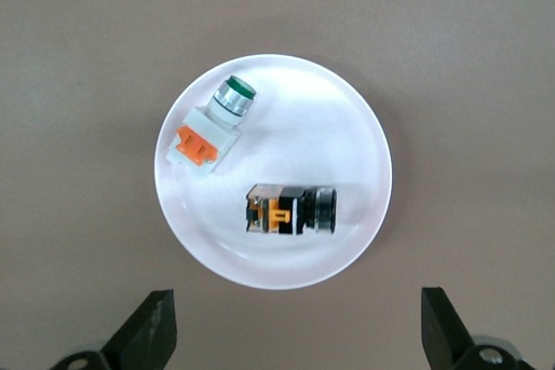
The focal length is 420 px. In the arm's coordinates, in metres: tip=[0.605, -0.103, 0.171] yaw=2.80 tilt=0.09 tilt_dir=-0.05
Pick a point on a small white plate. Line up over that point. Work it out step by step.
Small white plate: at (340, 105)
Where the gripper would land: (326, 195)
Error right in the image ≈ 0.009 m
Error up in the image ≈ 0.066 m
Image right, in the arm's axes = (cos(yaw), sin(yaw)) = (cos(2.80), sin(2.80)) = (-0.942, 0.335)
Image up, in the arm's axes = (-sin(yaw), cos(yaw)) = (-0.335, -0.942)
Move = error right × image right + error up × image up = 0.009 × (-0.942, 0.335) + 0.066 × (-0.335, -0.942) = (-0.031, -0.059) m
Goal = tip + move = (0.605, -0.103) + (-0.031, -0.059) = (0.574, -0.162) m
Length of the move = √((-0.031)² + (-0.059)²) = 0.067 m
Lined up before the move (within 0.02 m)? 0.067 ≥ 0.02, so no
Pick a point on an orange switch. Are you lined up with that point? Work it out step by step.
Orange switch: at (292, 211)
Where the gripper would land: (326, 195)
Error right in the image ≈ -0.024 m
Error up in the image ≈ -0.010 m
Image right, in the arm's axes = (cos(yaw), sin(yaw)) = (cos(2.80), sin(2.80)) = (-0.942, 0.335)
Image up, in the arm's axes = (-sin(yaw), cos(yaw)) = (-0.335, -0.942)
Move = error right × image right + error up × image up = -0.024 × (-0.942, 0.335) + (-0.010) × (-0.335, -0.942) = (0.026, 0.001) m
Goal = tip + move = (0.605, -0.103) + (0.026, 0.001) = (0.631, -0.102) m
Length of the move = √(0.026² + 0.001²) = 0.026 m
Lined up (within 0.02 m)? 0.026 ≥ 0.02, so no
